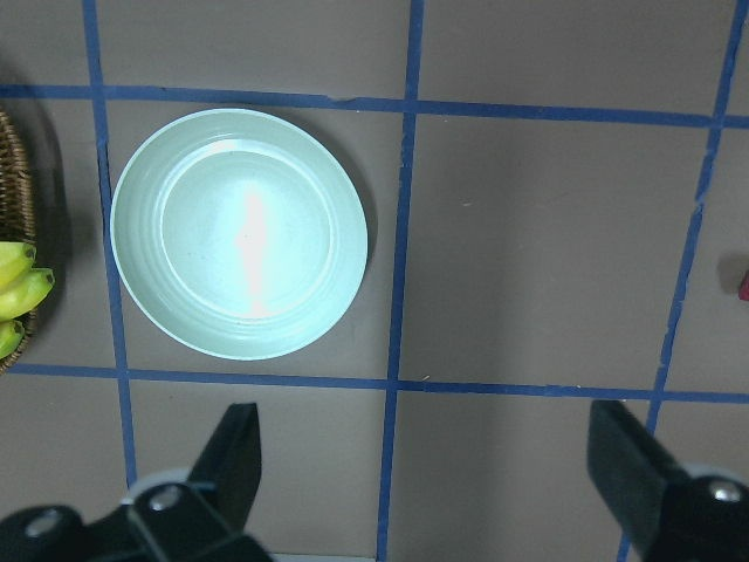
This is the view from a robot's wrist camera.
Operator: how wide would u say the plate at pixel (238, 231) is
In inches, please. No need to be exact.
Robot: 8 inches.
